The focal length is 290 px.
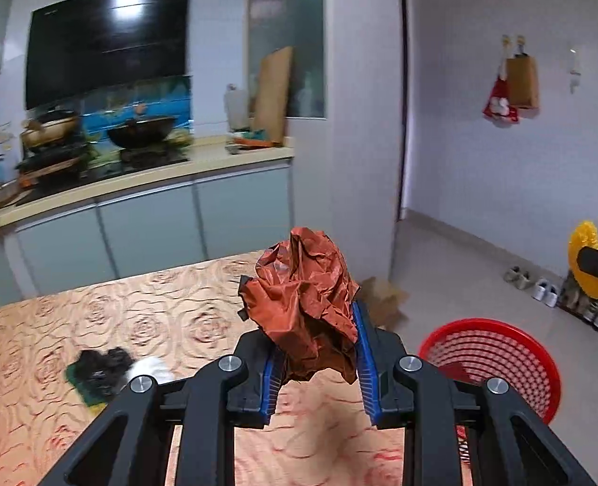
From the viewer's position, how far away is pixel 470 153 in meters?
1.738

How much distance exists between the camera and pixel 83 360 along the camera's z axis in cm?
21.9

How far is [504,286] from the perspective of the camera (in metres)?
1.438

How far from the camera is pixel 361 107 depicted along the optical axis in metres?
0.856

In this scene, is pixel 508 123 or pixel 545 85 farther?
pixel 508 123

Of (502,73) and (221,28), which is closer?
(221,28)

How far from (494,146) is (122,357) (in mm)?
2117

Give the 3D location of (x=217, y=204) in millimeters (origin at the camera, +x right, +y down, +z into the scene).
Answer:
(-297, -138, 1027)

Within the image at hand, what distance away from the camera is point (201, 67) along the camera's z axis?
48.89 inches

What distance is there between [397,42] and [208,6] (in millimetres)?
1017

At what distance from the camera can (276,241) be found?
121.2 cm

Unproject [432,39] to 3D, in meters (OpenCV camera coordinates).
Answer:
(0.983, -1.549, 1.640)

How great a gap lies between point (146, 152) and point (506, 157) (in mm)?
2047

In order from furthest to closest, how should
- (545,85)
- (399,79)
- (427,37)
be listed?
(427,37)
(545,85)
(399,79)

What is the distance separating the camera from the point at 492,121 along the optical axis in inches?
59.19

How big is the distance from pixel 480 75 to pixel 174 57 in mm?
1862

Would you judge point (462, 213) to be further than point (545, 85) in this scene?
Yes

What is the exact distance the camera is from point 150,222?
921 millimetres

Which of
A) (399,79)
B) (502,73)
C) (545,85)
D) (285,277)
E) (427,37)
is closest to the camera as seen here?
(285,277)

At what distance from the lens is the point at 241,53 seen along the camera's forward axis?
4.276 feet

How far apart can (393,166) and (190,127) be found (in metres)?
1.023

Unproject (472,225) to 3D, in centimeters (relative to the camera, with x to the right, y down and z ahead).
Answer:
(128.4, -12.4, 189.5)

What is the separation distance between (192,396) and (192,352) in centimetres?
29.9
